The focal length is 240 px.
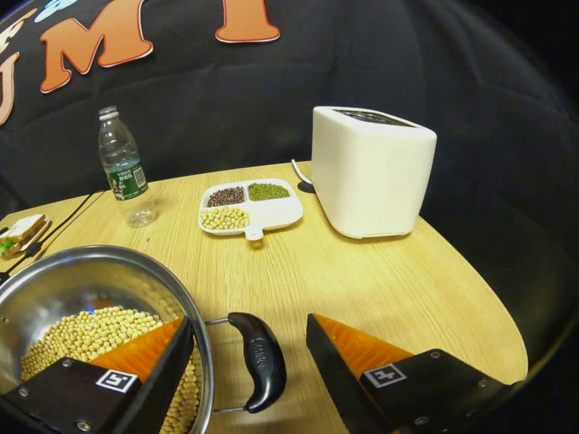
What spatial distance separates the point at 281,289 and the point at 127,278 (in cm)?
15.1

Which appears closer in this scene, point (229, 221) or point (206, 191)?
point (229, 221)

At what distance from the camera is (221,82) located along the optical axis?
1.483 feet

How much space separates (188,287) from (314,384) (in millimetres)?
171

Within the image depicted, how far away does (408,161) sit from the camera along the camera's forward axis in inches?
8.98

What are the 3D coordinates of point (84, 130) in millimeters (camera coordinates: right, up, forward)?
(-512, 264, 398)

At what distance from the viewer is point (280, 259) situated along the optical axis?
271mm

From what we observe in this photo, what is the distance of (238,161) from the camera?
580mm

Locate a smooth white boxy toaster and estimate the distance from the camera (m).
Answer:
(370,168), 0.234 m

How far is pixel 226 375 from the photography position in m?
0.145

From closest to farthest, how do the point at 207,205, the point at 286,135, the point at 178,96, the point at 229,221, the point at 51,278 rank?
the point at 51,278
the point at 229,221
the point at 207,205
the point at 178,96
the point at 286,135

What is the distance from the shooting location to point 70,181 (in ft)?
1.496

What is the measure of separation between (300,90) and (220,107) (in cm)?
20.3

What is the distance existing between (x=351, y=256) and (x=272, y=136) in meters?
0.418

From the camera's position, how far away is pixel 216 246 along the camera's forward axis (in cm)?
29.3

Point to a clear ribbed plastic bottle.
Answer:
[124, 168]

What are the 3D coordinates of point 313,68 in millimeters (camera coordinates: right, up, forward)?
(82, 415, 479)

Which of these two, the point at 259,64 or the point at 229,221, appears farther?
the point at 259,64

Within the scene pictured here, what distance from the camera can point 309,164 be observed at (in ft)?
1.739

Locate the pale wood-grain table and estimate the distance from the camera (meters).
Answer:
[362, 279], 0.242 meters
